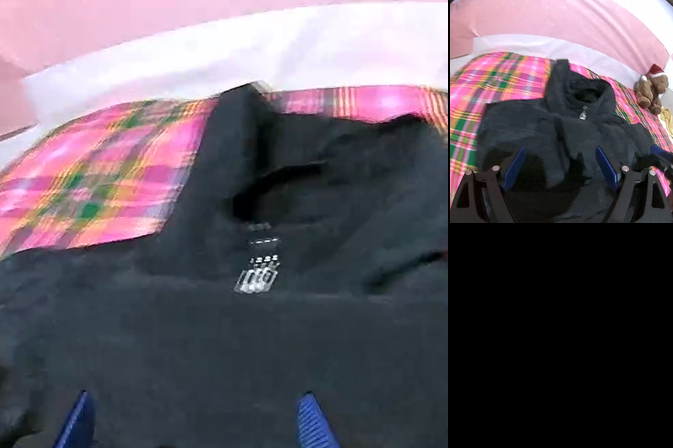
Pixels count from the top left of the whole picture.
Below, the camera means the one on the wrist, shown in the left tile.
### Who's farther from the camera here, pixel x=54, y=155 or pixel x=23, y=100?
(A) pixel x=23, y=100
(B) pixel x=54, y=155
A

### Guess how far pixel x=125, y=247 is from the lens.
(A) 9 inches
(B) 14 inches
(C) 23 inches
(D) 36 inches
B

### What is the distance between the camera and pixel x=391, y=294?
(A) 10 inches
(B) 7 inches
A

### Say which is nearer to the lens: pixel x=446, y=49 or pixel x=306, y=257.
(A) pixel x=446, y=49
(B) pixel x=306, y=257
B

